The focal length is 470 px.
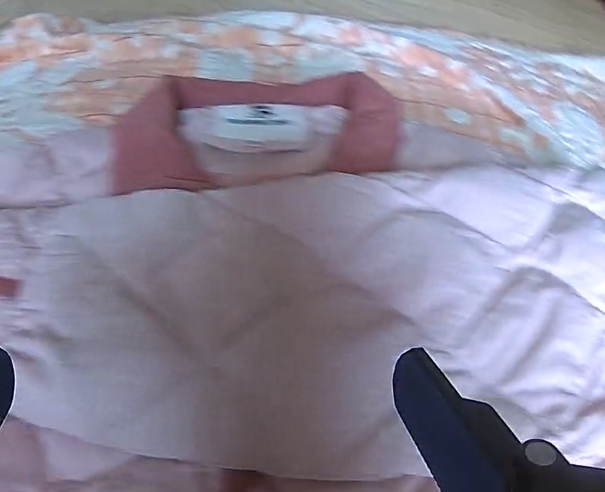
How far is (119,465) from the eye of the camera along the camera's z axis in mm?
197

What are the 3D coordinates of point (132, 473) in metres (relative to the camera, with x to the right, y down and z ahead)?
(-0.075, 0.110, 0.195)

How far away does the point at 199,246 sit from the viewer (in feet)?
0.808

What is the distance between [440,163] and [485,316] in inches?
5.67

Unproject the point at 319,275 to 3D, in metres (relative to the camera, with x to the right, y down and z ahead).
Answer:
(0.008, 0.014, 0.233)

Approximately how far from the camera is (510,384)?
20.5cm

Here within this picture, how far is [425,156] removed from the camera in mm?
339

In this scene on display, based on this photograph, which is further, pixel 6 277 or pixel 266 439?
pixel 6 277

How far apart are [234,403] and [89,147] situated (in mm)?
257

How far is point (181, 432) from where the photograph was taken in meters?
0.196

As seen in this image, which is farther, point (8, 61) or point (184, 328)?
point (8, 61)

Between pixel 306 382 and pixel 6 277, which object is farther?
pixel 6 277

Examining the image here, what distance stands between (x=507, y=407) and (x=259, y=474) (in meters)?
0.119

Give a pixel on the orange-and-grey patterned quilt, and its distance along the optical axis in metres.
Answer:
[553,79], 0.490 metres

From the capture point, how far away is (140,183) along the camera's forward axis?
1.048ft

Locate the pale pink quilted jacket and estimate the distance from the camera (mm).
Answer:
(208,271), 234 mm

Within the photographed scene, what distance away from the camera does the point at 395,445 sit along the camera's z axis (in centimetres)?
19.7

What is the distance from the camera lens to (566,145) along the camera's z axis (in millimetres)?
396

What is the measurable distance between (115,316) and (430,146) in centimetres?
25.4
